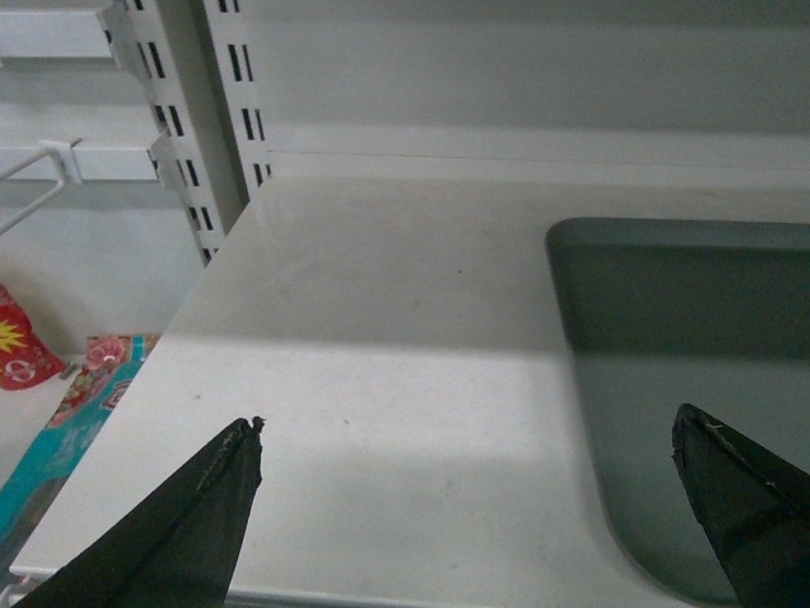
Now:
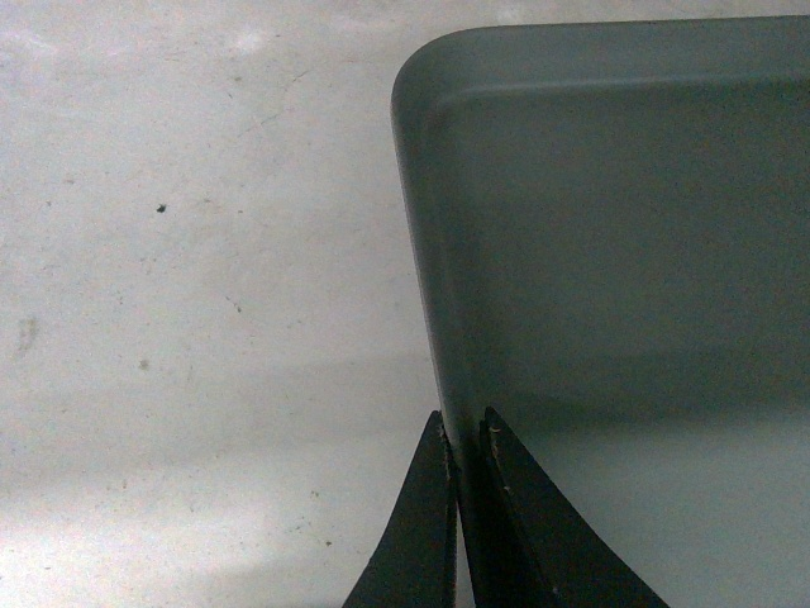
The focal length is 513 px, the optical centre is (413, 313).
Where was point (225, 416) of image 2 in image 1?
[488, 338]
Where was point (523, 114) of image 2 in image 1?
[612, 256]
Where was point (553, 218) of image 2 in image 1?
[622, 292]
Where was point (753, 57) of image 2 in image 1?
[728, 244]
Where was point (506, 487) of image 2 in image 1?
on the gripper
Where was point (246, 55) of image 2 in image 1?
[489, 224]
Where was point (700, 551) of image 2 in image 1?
[668, 393]
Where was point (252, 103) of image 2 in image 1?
[493, 241]
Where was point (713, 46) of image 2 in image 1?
[706, 237]
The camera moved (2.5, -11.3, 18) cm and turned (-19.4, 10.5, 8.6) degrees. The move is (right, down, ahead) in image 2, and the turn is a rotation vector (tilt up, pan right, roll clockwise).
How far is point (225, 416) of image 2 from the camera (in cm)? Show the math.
In image 1: (488, 338)
Lens distortion: small
Corrected for the turn = (488, 338) rotated by (19.4, -10.5, -8.6) degrees = (384, 156)
Disparity in y = 156 - 416 = -260 px
Pixels from centre = 156 - 313 = -157 px
Depth = (focal length * move down - pixels from centre * move ahead) / disparity = (513 * (-11.3) - (-157) * 18) / (-260) = (-5796.9 - (-2826)) / (-260) = -2970.9 / (-260) = 11.4 cm
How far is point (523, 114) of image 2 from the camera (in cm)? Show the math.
In image 1: (612, 256)
Lens distortion: small
Corrected for the turn = (612, 256) rotated by (19.4, -10.5, -8.6) degrees = (500, 49)
Disparity in y = 49 - 114 = -65 px
Pixels from centre = 49 - 313 = -264 px
Depth = (focal length * move down - pixels from centre * move ahead) / disparity = (513 * (-11.3) - (-264) * 18) / (-65) = (-5796.9 - (-4752)) / (-65) = -1044.9 / (-65) = 16.1 cm
